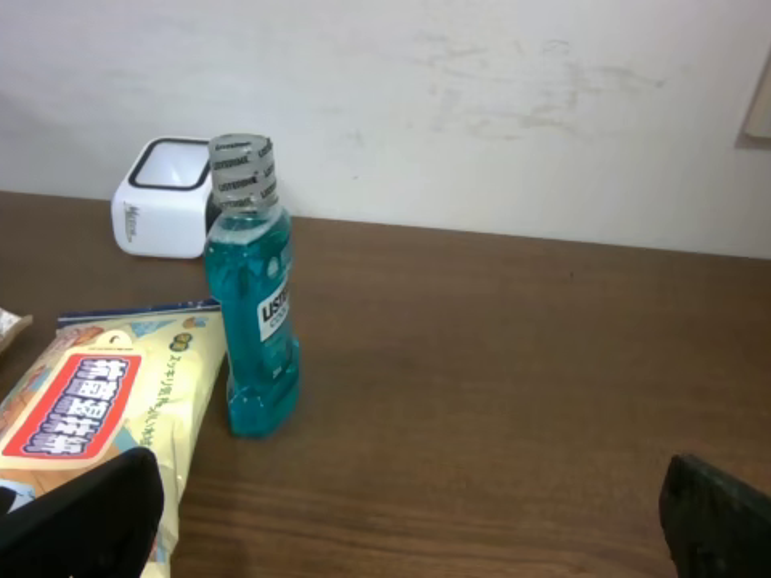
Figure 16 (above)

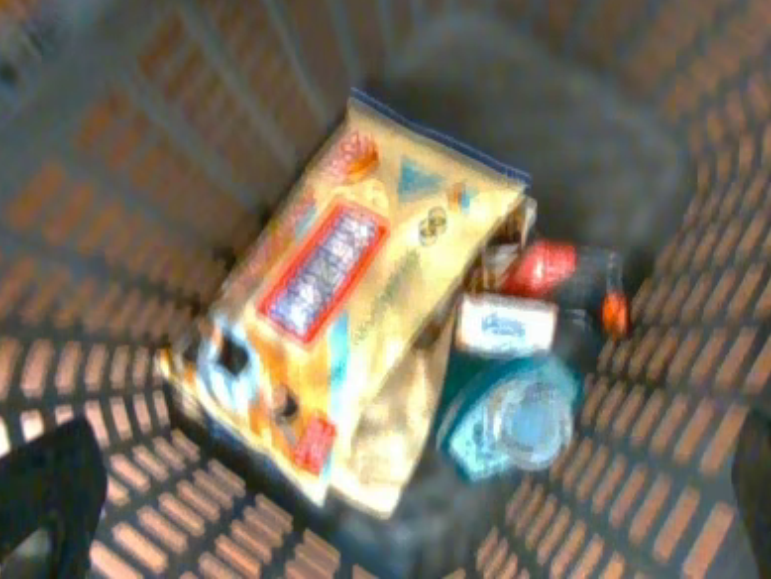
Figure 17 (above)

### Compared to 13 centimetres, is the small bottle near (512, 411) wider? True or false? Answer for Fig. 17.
False

